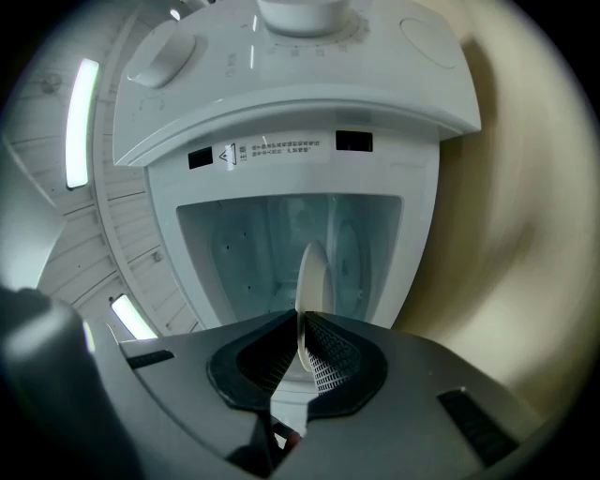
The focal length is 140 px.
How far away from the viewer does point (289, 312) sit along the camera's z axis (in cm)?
10.2

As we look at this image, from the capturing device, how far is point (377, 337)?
62 millimetres

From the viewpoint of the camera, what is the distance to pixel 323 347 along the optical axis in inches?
3.21

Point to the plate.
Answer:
[310,273]

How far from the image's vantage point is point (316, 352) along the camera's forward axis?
0.091 metres

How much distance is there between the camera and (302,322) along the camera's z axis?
0.105m

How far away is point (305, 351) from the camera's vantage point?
0.339 feet

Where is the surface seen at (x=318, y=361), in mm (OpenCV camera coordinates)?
(12, 91, 87)

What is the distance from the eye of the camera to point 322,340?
8.3 centimetres

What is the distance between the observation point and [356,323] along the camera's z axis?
0.082 meters
